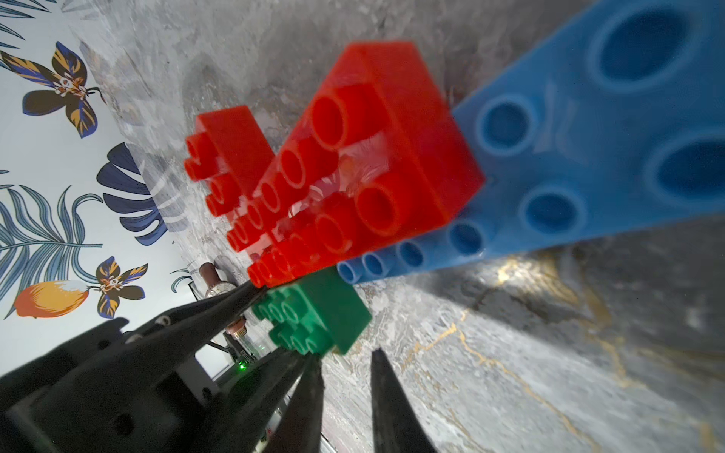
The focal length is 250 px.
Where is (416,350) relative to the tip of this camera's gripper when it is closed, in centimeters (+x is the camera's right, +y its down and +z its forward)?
(3.1, 0.8, 2.8)

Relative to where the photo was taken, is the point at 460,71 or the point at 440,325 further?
the point at 440,325

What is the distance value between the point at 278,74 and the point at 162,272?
0.662 m

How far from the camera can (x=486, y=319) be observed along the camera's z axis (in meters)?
0.090

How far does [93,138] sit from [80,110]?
0.044 meters

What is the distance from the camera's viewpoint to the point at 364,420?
8.14 inches

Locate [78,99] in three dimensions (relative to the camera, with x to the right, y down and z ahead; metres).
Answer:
(-0.471, -0.197, 0.437)

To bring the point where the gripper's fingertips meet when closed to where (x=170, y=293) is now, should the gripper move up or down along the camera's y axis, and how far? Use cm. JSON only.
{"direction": "down", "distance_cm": 11.5}

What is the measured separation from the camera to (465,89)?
66 millimetres

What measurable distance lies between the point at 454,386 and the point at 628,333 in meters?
0.071

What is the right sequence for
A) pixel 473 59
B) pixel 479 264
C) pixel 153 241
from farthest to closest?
pixel 153 241
pixel 479 264
pixel 473 59

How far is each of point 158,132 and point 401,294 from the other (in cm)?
30.2

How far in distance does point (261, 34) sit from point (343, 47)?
0.154 feet

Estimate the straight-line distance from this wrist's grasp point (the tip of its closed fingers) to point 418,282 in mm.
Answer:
40

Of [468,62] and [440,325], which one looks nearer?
[468,62]

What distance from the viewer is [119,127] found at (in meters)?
0.425

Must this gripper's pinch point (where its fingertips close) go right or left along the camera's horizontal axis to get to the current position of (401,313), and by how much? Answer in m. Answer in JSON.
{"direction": "right", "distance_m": 0.023}

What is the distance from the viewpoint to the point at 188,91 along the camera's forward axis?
176mm

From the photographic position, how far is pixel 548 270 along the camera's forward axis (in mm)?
70

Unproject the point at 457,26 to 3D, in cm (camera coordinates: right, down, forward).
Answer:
(2.6, -4.5, 6.2)

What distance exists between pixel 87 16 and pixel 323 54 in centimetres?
37.2

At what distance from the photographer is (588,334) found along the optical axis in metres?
0.070

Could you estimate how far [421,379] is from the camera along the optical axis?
0.425 feet

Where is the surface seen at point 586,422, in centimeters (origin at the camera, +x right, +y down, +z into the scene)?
(7.5, 5.9, 8.0)

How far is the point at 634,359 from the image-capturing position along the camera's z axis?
0.065 meters

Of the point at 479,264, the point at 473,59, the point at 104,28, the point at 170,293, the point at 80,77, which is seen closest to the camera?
the point at 473,59

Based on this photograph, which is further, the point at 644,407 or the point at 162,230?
the point at 162,230
